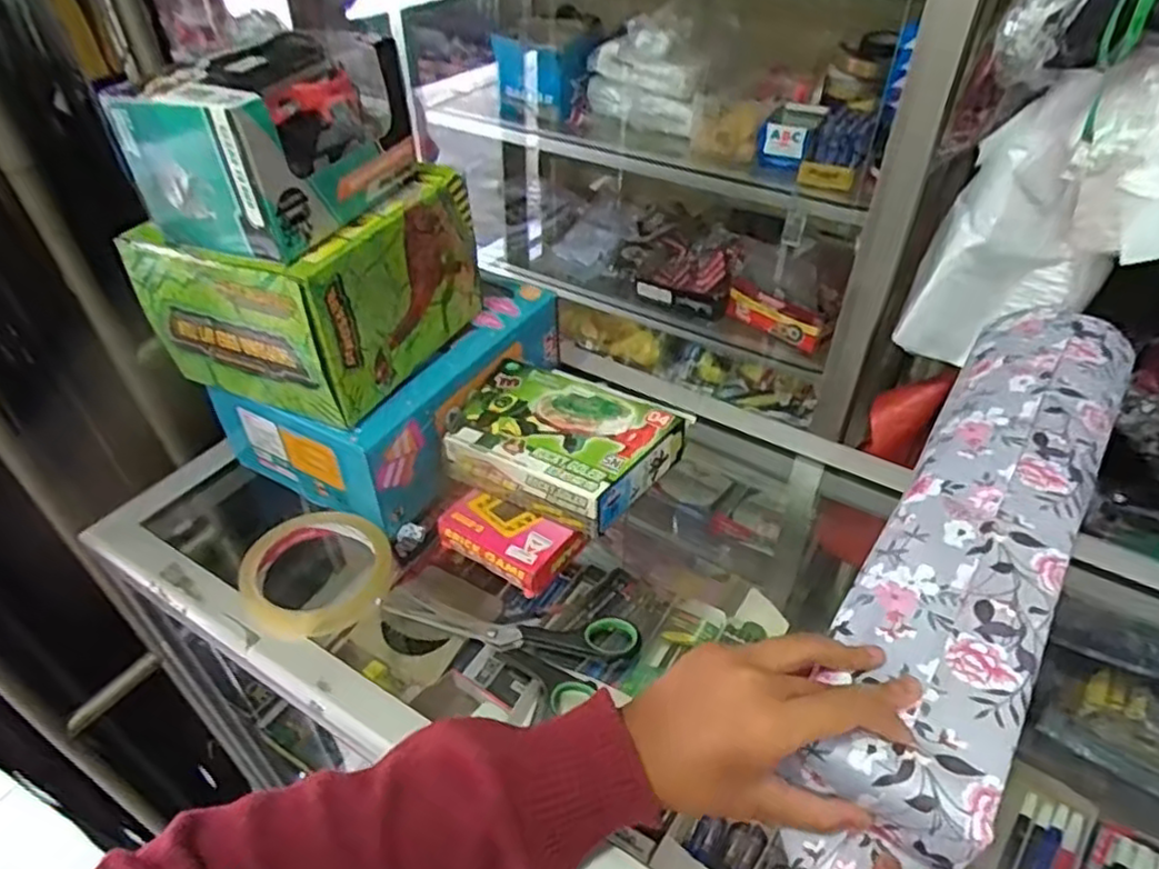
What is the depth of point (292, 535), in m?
0.465
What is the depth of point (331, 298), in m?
0.436
